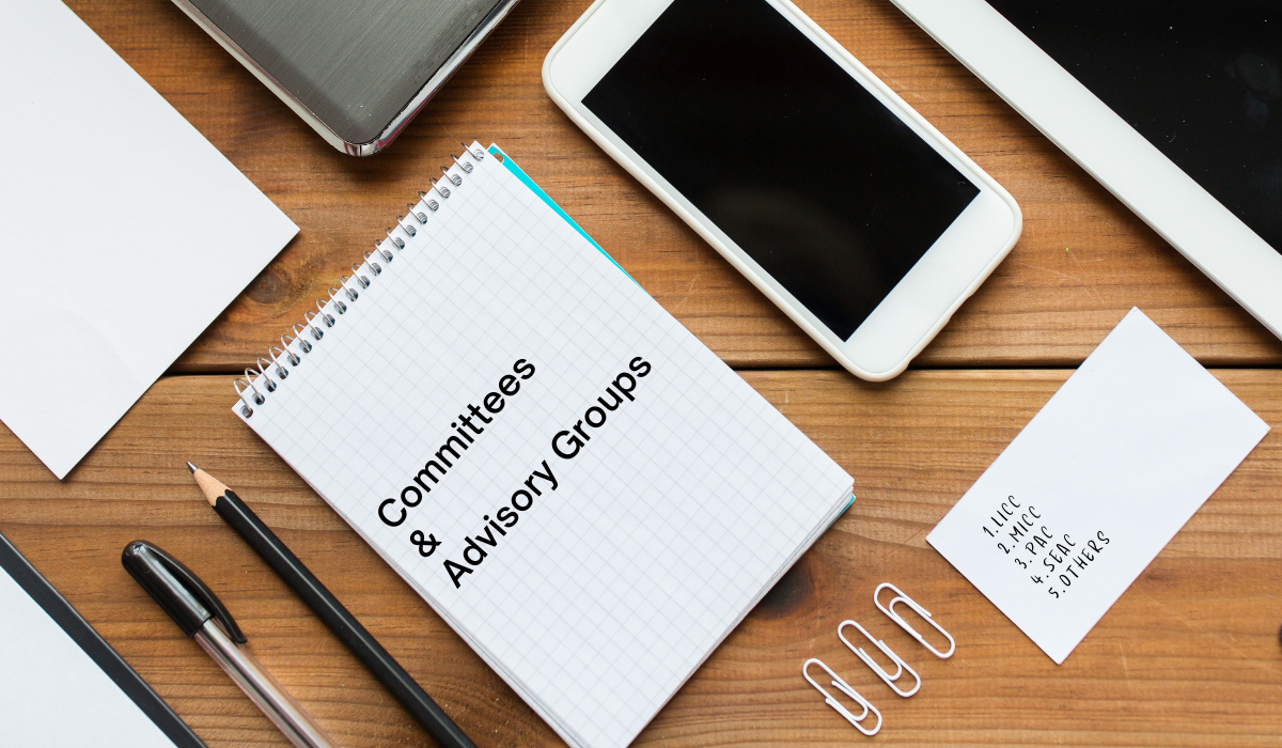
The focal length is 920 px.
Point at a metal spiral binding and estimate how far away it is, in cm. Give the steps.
Position in the image: (347, 290)
Edge pixels: (243, 414), (481, 149)
Size in pixels = sqrt((481 - 243)**2 + (414 - 149)**2) = 356 px
Physical size ~ 10.3 cm
Distance from the camera = focal length * physical size / size in pixels = 920 * 10.3 / 356 = 26.6 cm
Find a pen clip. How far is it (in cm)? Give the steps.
Position in the image: (186, 583)
Edge pixels: (129, 543), (248, 639)
Size in pixels = sqrt((248 - 129)**2 + (639 - 543)**2) = 153 px
Physical size ~ 4.4 cm
Distance from the camera = focal length * physical size / size in pixels = 920 * 4.4 / 153 = 26.5 cm
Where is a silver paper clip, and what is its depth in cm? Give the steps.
Position in the image: (847, 692)
Edge pixels: (806, 660), (877, 730)
Size in pixels = sqrt((877 - 806)**2 + (730 - 660)**2) = 100 px
Physical size ~ 2.9 cm
Distance from the camera = focal length * physical size / size in pixels = 920 * 2.9 / 100 = 26.7 cm
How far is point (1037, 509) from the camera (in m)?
0.27
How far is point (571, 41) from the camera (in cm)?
27.5
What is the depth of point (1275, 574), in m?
0.27
